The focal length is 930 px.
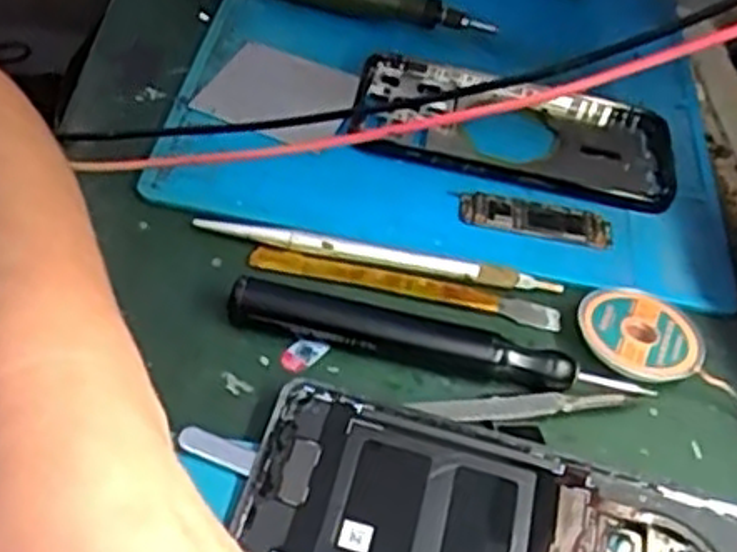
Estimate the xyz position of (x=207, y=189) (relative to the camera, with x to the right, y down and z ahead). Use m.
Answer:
(-0.068, -0.036, 0.386)

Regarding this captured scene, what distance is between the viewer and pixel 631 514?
0.298 metres

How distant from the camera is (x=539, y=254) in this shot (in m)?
0.388

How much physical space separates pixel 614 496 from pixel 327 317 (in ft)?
0.367

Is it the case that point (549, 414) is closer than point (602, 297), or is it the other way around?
point (549, 414)

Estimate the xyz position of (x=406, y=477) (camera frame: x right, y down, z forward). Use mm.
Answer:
(12, 63, 293)

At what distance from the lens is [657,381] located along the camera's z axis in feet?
1.117

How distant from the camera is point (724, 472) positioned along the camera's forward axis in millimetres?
335

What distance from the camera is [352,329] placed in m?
0.332

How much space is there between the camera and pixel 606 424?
13.18 inches

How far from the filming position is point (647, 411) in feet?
1.121

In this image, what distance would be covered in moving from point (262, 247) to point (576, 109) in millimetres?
194

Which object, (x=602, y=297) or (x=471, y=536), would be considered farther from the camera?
(x=602, y=297)

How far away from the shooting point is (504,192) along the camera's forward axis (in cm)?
41.3

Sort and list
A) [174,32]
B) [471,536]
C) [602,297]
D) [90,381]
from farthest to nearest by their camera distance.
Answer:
[174,32]
[602,297]
[471,536]
[90,381]

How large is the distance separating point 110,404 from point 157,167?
7.75 inches

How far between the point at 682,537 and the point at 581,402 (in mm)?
58

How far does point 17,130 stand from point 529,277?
202 millimetres

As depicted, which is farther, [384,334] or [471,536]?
[384,334]

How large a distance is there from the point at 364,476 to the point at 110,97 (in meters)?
0.239

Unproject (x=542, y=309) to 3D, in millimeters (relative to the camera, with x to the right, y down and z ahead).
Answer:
(67, 13, 368)

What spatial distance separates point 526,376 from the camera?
0.337m

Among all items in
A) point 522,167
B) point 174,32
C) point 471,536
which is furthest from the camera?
point 174,32
